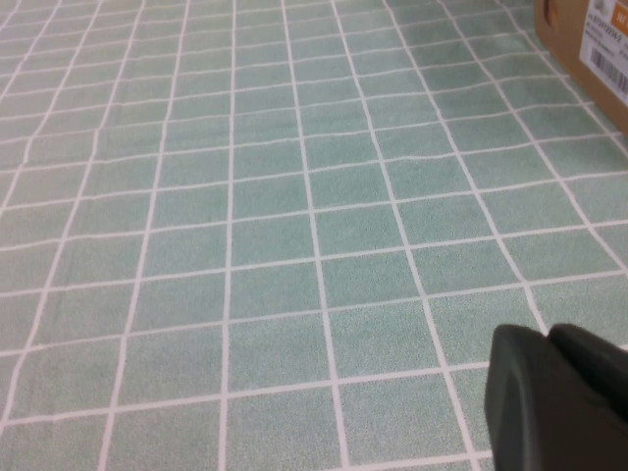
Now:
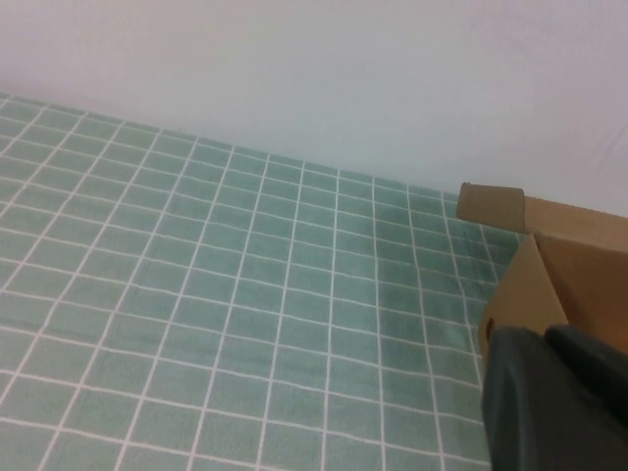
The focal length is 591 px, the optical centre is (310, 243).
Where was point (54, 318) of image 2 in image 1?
[33, 154]
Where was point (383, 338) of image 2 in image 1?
[422, 69]
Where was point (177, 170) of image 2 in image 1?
[136, 6]
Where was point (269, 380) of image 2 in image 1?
[299, 138]
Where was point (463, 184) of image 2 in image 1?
out of view
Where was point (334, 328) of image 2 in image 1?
[360, 77]
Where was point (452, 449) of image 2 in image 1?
[546, 134]
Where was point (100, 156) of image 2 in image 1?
[49, 20]
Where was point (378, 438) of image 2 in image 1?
[449, 150]
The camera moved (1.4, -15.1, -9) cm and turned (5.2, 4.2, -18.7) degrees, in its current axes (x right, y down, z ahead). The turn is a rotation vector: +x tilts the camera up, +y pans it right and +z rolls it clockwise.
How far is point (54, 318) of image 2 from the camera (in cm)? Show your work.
Same point in image 1: (33, 154)
Lens distortion: small
Without the rotation = (33, 154) rotated by (-5.2, -4.2, 18.7) degrees = (20, 113)
Disparity in y = 113 − 318 = -205 px
Pixels from centre = 113 − 243 = -130 px
Depth = (focal length × move down − pixels from centre × move ahead) / disparity = (591 × (-15.1) − (-130) × (-9)) / (-205) = (-8924.1 − 1170) / (-205) = -10094.1 / (-205) = 49.2 cm
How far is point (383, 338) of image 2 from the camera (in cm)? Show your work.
Same point in image 1: (422, 69)
Lens distortion: small
Without the rotation = (422, 69) rotated by (-5.2, -4.2, 18.7) degrees = (416, 163)
Disparity in y = 163 − 338 = -175 px
Pixels from centre = 163 − 243 = -80 px
Depth = (focal length × move down − pixels from centre × move ahead) / disparity = (591 × (-15.1) − (-80) × (-9)) / (-175) = (-8924.1 − 720) / (-175) = -9644.1 / (-175) = 55.1 cm
